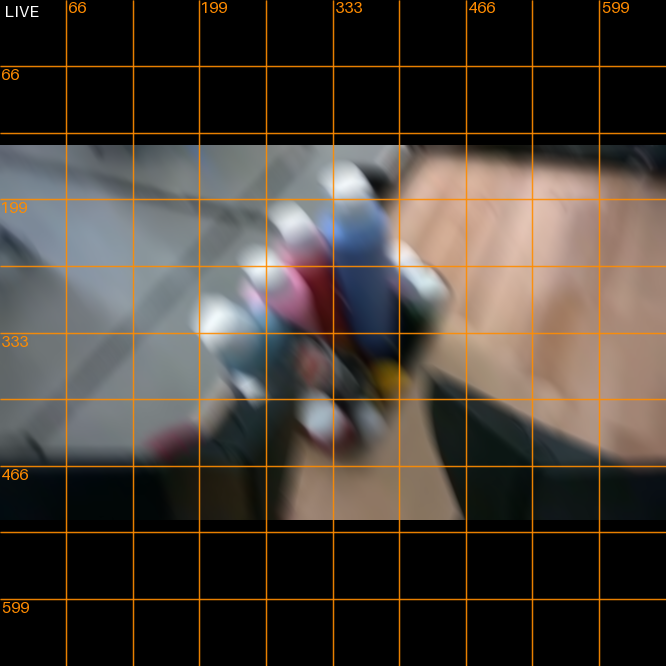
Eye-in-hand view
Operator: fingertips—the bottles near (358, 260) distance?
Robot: 15.3 centimeters
